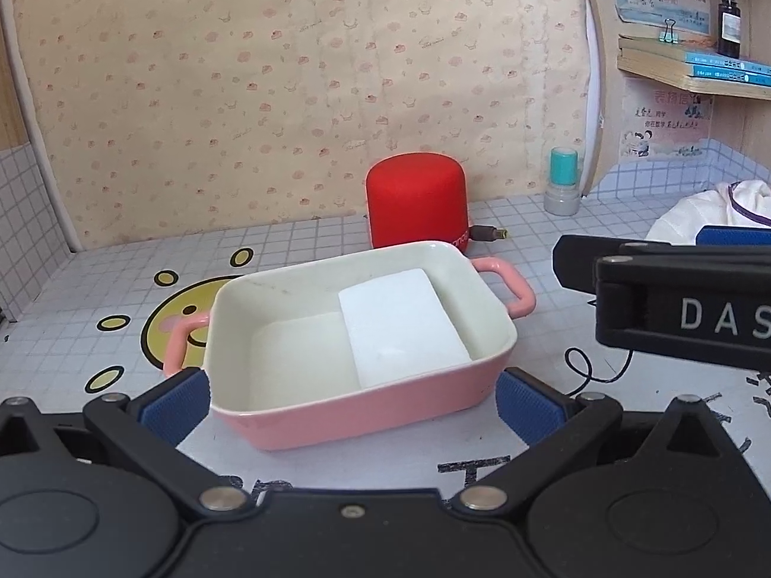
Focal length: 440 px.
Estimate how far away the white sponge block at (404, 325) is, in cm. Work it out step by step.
Physical size ≈ 5.7 cm
Edge pixels: (349, 340), (446, 314)
Size in the image = sqrt((446 - 349)^2 + (340 - 314)^2) = 100 px
Depth = focal length * physical size / size in the image = 440 * 5.7 / 100 = 25.1 cm
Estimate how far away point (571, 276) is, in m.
0.135
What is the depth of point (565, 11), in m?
0.327
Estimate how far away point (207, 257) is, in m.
0.404
